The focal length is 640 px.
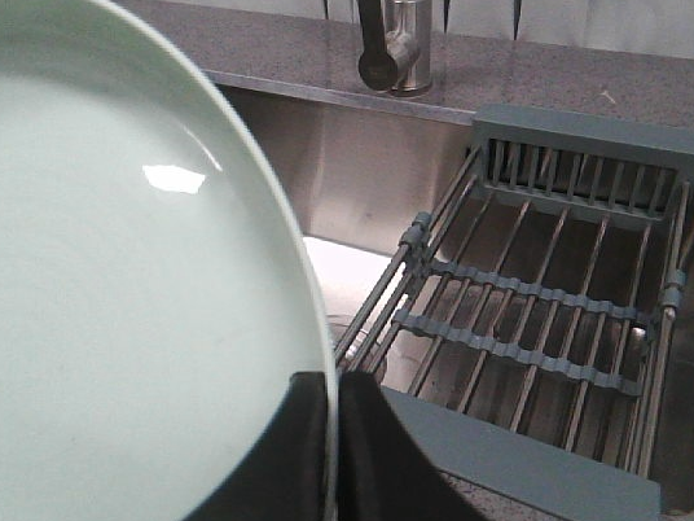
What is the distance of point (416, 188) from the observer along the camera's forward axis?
2.031 feet

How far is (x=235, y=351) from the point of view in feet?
0.440

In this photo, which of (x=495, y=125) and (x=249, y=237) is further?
(x=495, y=125)

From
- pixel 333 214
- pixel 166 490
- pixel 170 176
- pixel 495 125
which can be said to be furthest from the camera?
pixel 333 214

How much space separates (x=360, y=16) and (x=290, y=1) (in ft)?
0.986

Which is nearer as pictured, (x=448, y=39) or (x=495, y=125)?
(x=495, y=125)

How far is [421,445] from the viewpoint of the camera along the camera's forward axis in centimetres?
30.2

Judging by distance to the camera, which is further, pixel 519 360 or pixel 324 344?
pixel 519 360

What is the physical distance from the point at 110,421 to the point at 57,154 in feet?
0.205

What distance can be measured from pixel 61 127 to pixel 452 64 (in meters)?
0.577

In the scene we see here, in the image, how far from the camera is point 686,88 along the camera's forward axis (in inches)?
22.55

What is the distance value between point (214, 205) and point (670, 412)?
293 millimetres

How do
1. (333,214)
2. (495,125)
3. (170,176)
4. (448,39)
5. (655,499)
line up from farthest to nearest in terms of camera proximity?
(448,39)
(333,214)
(495,125)
(655,499)
(170,176)

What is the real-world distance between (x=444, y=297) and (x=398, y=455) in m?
0.437

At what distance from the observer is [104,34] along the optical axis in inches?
5.23

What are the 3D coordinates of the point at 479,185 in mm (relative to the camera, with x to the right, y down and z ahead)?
(119, -67, 579)

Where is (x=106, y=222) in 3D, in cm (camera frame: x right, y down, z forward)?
(-5.5, -0.9, 14.5)

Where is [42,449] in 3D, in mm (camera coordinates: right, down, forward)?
(-70, 43, 146)

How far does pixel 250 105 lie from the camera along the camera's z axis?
696 millimetres

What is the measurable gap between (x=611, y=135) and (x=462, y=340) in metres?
0.197

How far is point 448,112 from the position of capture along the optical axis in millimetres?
598

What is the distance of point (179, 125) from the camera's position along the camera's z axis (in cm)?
14.0

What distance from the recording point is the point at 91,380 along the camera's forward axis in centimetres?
14.5
